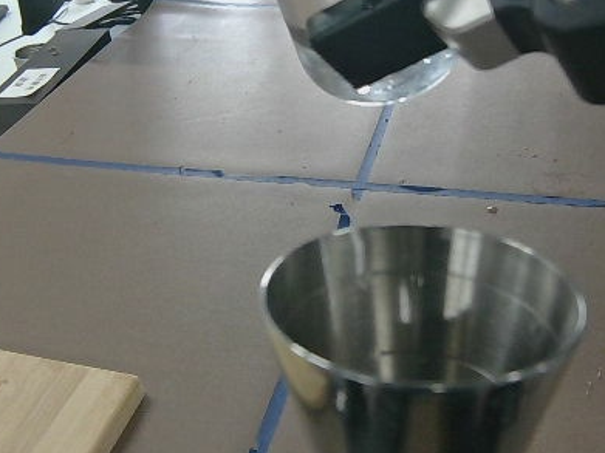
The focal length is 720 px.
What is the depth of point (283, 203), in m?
0.625
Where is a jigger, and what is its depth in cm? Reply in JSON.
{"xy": [426, 342], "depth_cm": 23.1}
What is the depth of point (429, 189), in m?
0.625
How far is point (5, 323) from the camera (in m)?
0.529
